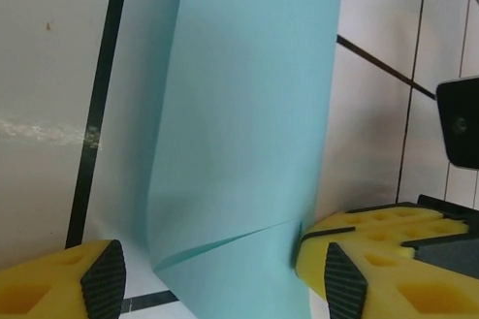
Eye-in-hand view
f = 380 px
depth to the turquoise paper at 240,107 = 5.0 inches
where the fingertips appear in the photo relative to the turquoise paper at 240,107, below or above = below
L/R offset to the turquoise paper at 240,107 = right 0.2 inches
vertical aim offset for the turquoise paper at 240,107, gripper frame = up 0.8 inches
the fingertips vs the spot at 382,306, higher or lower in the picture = higher
